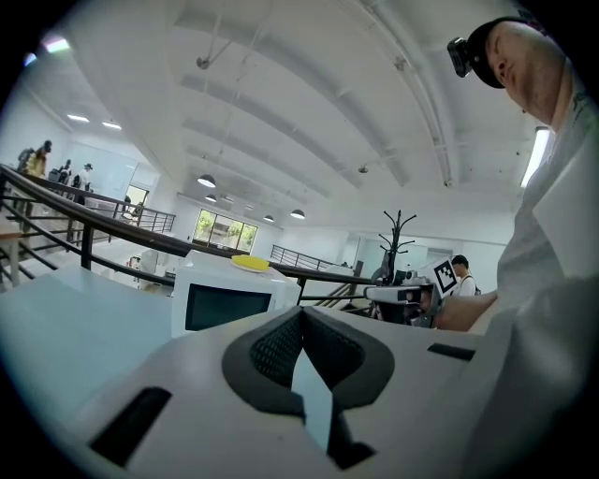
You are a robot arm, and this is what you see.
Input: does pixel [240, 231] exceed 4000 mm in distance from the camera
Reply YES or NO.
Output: YES
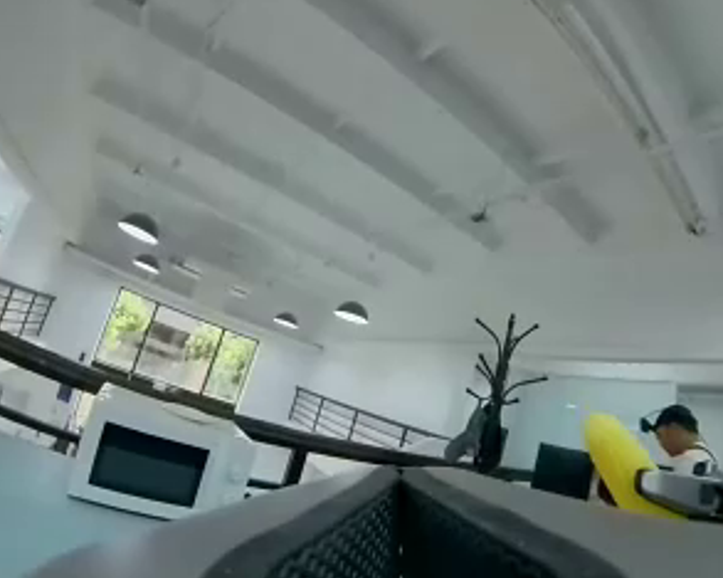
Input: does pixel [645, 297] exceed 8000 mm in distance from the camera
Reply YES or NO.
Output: NO
